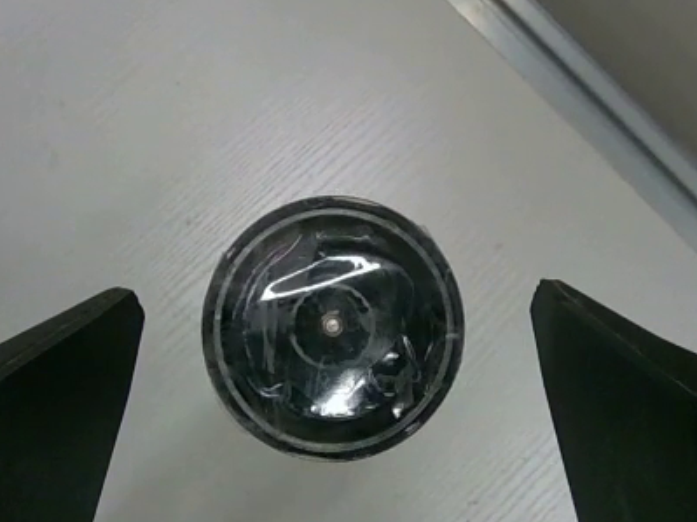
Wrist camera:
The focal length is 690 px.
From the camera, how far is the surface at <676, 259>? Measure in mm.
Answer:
315
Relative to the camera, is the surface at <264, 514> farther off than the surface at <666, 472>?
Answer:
yes
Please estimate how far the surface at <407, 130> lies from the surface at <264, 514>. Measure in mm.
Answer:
175
